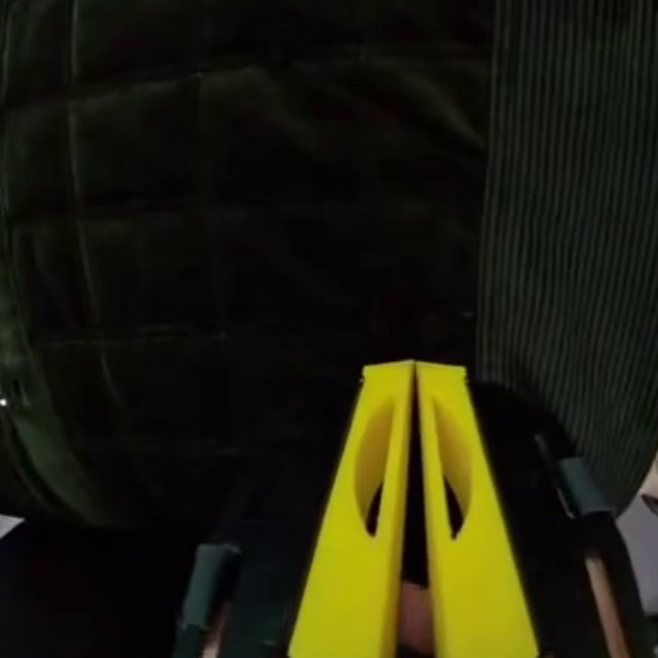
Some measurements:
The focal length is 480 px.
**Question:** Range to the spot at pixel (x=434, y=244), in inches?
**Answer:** 6.4 inches.

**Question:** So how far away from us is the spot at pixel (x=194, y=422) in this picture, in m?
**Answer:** 0.201 meters.

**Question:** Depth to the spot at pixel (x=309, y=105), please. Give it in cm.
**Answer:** 15.5 centimeters.

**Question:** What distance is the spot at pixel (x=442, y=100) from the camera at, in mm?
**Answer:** 146 millimeters.

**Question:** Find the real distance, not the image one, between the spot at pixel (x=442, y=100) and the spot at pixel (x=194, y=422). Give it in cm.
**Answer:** 15.8 centimeters.

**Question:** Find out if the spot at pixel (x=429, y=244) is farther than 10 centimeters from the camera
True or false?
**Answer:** True.

